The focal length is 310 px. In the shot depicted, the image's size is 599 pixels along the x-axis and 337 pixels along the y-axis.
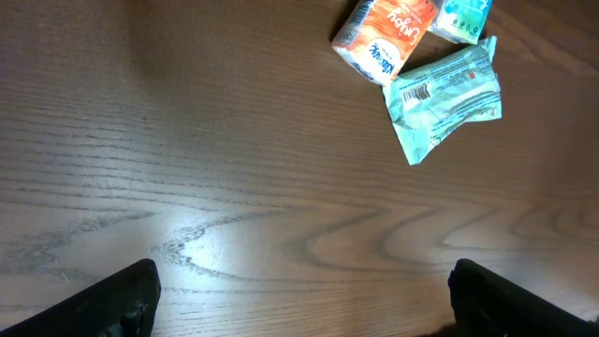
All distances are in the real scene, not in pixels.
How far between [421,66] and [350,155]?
0.098m

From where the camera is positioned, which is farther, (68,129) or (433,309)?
(433,309)

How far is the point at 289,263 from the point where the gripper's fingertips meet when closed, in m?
0.208

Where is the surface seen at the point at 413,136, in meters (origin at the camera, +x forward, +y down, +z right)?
(0.274, -0.030, 0.101)

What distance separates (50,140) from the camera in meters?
0.189

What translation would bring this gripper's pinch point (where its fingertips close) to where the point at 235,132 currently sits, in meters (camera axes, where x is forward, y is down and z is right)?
(0.137, -0.062, -0.050)

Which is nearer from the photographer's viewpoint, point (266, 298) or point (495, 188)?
point (266, 298)

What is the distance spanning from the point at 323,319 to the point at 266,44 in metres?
0.290

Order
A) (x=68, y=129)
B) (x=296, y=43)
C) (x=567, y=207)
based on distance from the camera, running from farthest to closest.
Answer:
(x=567, y=207) > (x=296, y=43) > (x=68, y=129)

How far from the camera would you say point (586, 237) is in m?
0.536

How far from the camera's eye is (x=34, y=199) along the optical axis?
0.196 meters

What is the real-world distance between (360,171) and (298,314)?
0.544ft

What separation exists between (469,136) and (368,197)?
139 mm

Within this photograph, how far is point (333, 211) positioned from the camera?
295 mm

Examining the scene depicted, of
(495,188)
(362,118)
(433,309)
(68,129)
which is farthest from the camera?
(433,309)

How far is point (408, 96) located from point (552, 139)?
0.283 metres

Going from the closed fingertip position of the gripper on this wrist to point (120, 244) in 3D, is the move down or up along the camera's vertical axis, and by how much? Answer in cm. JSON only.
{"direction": "down", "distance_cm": 2.3}

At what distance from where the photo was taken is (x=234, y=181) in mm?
245

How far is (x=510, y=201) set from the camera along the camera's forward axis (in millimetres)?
409

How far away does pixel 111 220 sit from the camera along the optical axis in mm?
219

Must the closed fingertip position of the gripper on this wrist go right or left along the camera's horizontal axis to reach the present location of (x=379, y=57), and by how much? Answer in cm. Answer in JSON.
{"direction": "right", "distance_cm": 5.8}

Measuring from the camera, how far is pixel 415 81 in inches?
10.05

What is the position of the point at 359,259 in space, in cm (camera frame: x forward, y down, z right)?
(33.1, 9.8, 6.3)

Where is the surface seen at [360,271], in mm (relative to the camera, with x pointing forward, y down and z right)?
(337, 113, 65)

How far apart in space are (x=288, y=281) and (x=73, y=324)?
10.05 inches

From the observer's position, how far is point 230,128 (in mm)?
230
